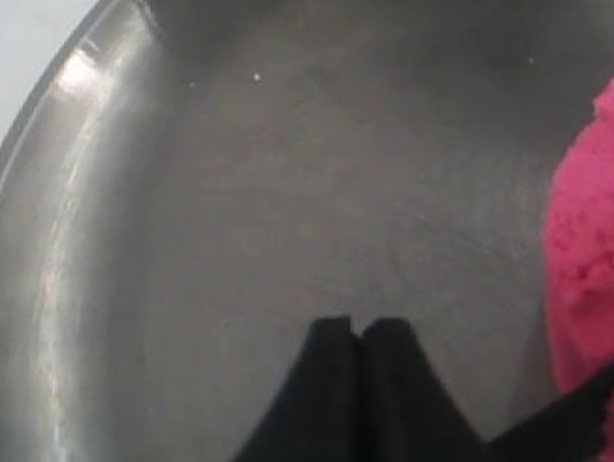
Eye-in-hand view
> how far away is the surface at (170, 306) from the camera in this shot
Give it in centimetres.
17.2 cm.
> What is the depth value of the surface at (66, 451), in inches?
6.2 in.
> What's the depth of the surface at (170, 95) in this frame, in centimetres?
19.8 cm.
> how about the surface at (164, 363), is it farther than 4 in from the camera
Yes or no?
Yes.
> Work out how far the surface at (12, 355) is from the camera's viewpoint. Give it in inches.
6.5 in.
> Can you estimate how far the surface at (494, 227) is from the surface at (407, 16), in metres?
0.061 m.
